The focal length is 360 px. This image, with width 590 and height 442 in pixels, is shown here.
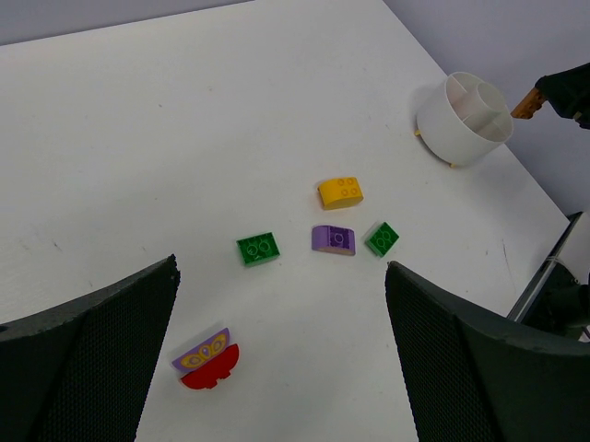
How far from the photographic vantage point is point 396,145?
633 millimetres

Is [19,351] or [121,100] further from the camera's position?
[121,100]

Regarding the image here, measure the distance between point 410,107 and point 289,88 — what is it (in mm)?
252

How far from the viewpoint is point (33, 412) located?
69 millimetres

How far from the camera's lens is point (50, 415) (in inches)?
2.89

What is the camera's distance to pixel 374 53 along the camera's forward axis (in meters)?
0.71

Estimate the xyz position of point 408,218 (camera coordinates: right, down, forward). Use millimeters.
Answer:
(184, -7, 575)

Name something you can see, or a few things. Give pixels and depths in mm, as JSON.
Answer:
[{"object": "orange-brown lego", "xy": [524, 102], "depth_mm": 493}, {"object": "cup", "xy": [464, 118], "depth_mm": 602}]

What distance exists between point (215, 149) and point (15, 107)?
23.2cm

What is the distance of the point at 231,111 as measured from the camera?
52.6 cm

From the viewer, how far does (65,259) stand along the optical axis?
37.3cm

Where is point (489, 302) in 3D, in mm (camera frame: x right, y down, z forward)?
(312, 127, 571)

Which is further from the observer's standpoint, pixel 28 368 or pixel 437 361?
pixel 437 361

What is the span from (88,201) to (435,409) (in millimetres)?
415

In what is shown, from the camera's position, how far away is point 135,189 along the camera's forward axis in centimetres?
42.8

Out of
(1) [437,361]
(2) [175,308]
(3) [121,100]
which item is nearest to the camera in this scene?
(1) [437,361]

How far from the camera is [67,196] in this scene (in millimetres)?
397

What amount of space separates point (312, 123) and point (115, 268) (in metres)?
0.36
